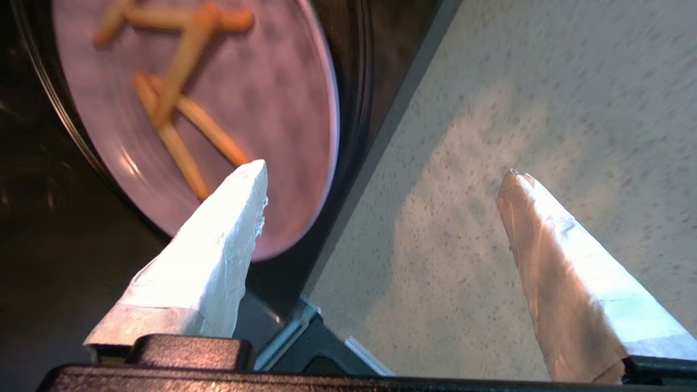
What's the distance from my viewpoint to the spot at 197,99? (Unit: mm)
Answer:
234 mm.
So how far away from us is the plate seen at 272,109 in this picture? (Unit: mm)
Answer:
211 mm.
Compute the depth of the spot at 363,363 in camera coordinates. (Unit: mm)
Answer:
334 mm.
